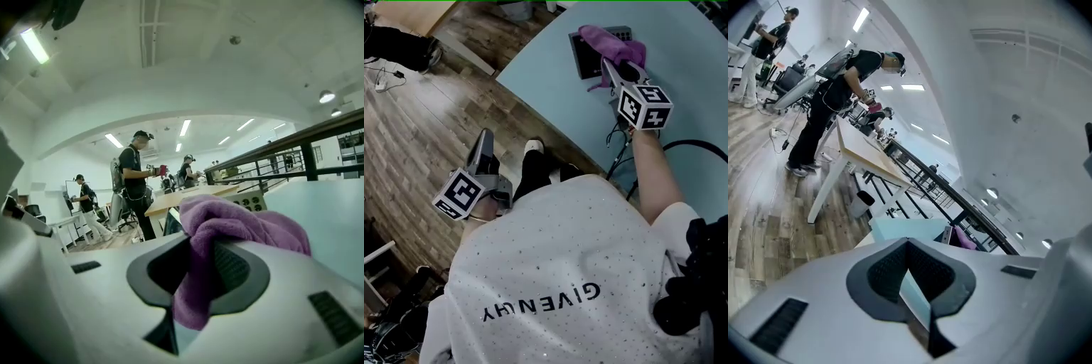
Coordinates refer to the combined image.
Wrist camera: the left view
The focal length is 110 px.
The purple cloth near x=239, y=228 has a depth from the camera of 0.08 m.
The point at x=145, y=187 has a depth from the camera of 1.29 m.
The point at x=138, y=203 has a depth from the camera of 1.20 m.
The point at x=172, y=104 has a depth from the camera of 1.69 m.
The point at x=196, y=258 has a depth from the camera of 0.09 m.
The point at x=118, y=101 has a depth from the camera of 1.54 m.
